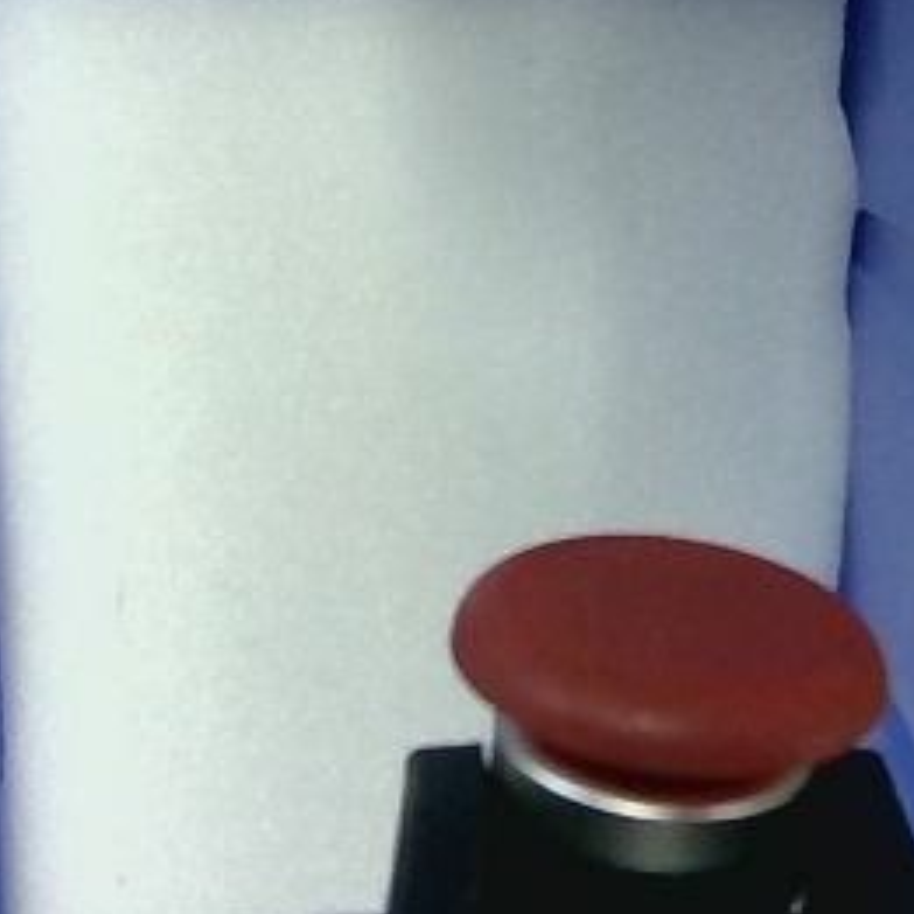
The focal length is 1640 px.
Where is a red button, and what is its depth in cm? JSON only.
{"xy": [667, 667], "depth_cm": 14.3}
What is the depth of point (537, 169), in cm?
30.9
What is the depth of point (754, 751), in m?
0.136
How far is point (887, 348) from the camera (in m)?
0.284
